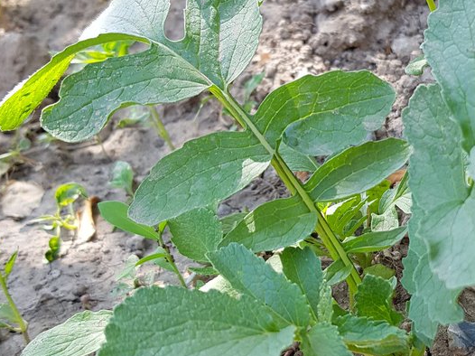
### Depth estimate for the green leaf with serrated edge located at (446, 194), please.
Approximately 43.7 centimetres.

